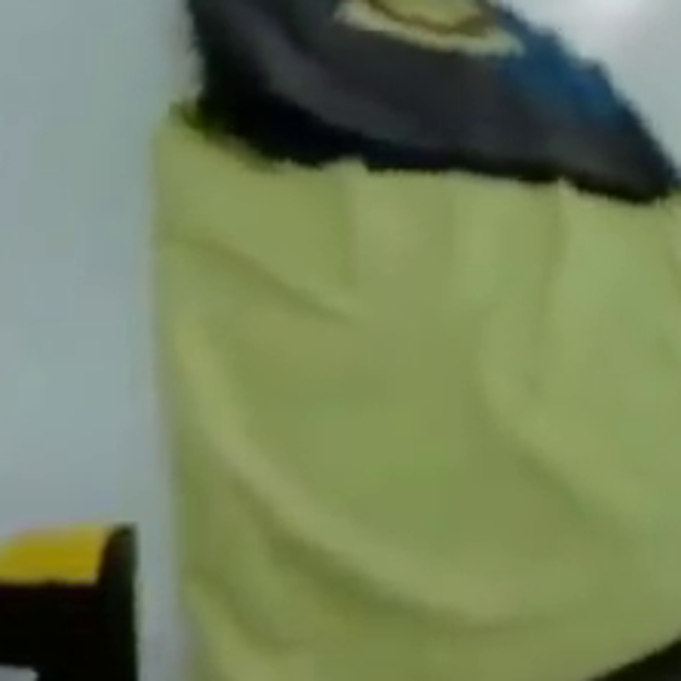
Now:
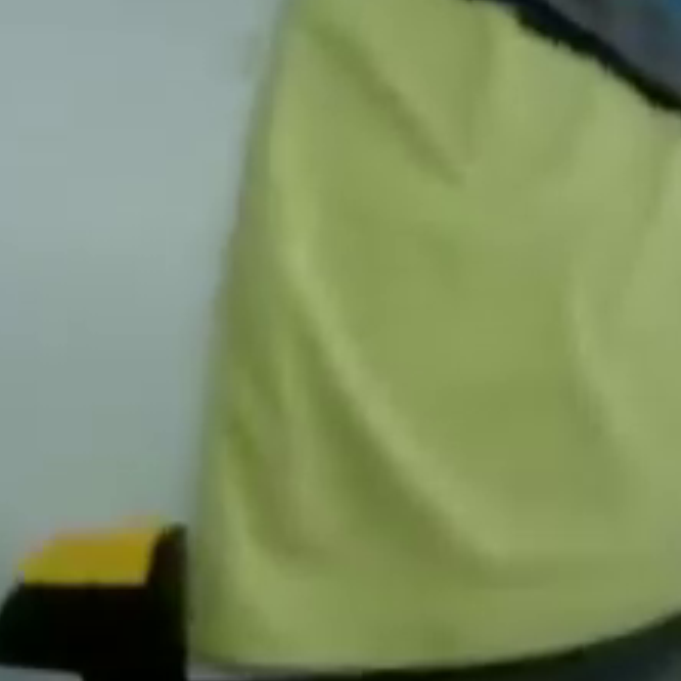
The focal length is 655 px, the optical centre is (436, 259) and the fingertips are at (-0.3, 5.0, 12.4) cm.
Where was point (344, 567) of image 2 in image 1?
[327, 650]
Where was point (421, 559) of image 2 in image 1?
[404, 632]
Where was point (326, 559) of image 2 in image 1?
[308, 647]
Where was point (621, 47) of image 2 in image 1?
[480, 148]
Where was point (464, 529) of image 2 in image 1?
[443, 603]
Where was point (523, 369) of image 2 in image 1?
[461, 454]
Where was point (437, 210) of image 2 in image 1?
[333, 348]
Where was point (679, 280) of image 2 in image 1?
[606, 324]
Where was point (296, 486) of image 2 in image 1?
[263, 597]
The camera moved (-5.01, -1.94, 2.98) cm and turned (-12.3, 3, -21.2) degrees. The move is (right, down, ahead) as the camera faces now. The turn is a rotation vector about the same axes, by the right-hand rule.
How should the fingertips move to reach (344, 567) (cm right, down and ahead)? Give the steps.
Same point in image 1: (327, 650)
Lens distortion: too large to triangulate
Estimated depth: about 14.8 cm
Right of the camera: about -2.3 cm
Down from the camera: about 7.6 cm
From the fingertips = (right, down, depth) - fingertips = (-2.3, 7.6, 14.8) - (-0.3, 5.0, 12.4) = (-2.0, 2.6, 2.4) cm
Would closing now pinch that exact spot? no
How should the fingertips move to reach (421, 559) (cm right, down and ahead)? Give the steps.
Same point in image 1: (404, 632)
Lens distortion: too large to triangulate
Estimated depth: about 16.3 cm
Right of the camera: about -0.4 cm
Down from the camera: about 8.1 cm
From the fingertips = (right, down, depth) - fingertips = (-0.4, 8.1, 16.3) - (-0.3, 5.0, 12.4) = (-0.1, 3.1, 3.9) cm
Would closing now pinch that exact spot? no
